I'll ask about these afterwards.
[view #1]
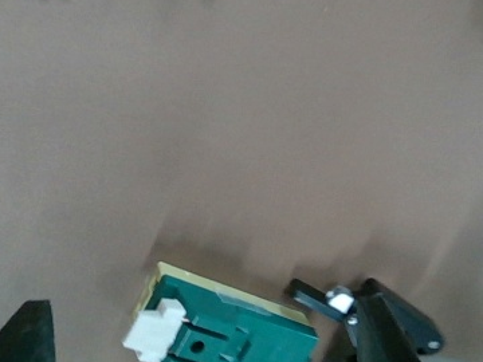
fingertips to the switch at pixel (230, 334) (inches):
6.4
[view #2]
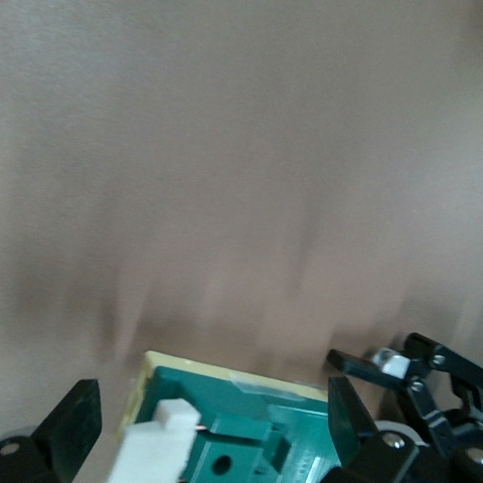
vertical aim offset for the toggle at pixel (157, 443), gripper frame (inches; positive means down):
+0.3
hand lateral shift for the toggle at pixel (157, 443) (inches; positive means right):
-0.7
